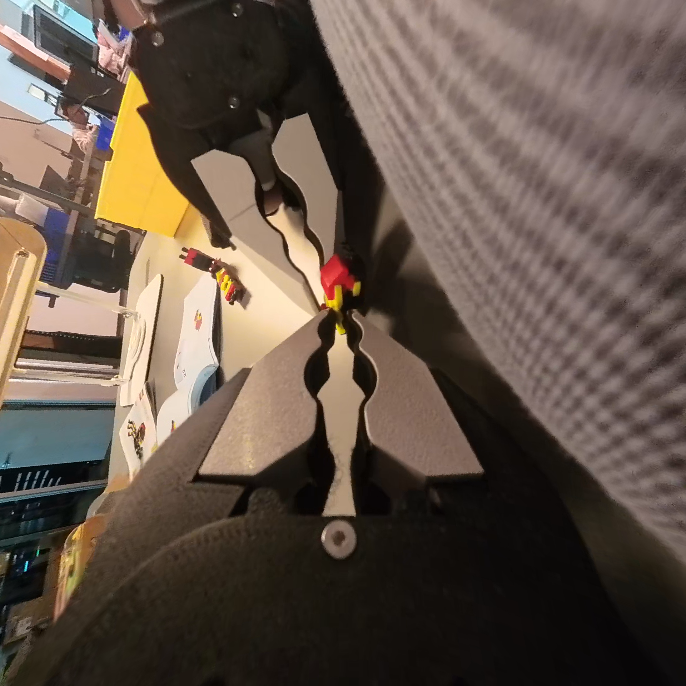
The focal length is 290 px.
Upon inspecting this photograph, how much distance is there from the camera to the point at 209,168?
143 mm

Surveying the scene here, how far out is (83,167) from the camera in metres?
2.25

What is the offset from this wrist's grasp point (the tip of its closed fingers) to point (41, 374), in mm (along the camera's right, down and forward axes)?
(-470, 65, 297)

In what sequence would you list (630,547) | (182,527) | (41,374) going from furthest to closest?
(41,374), (630,547), (182,527)

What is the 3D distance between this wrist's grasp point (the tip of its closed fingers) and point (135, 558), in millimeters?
120

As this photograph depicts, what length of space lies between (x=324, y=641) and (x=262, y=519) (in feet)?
0.07

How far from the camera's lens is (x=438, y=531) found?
5.1cm

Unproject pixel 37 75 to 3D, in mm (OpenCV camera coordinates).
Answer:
(-4598, -4023, 4330)

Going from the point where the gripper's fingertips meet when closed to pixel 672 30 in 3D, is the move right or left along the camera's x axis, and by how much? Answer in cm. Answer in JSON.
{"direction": "right", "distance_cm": 3.2}

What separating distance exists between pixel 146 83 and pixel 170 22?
1.18 inches

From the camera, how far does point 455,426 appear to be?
76mm

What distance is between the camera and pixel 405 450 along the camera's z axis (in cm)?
7.0

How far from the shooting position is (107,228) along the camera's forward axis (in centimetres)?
236.9

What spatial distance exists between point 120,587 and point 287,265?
131 mm

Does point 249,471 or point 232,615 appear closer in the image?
point 232,615

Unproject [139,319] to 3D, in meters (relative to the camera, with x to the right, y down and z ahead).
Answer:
(-0.383, -0.043, 0.541)

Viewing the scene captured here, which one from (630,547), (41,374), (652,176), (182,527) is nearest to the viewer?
(652,176)

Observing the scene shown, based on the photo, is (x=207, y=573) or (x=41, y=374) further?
(x=41, y=374)

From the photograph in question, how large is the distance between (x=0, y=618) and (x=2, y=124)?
6.04 metres

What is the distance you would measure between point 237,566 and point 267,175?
194 millimetres

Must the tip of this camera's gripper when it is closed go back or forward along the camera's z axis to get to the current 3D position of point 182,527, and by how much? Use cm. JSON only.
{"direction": "back", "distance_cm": 9.7}

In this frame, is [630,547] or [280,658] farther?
[630,547]

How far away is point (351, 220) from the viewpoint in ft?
0.61

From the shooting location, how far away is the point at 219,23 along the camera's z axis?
0.14m

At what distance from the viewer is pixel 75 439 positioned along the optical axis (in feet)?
11.74

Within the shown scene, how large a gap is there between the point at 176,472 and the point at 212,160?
14.6 centimetres

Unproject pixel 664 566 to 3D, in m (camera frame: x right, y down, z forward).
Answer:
(0.084, 0.058, 0.075)
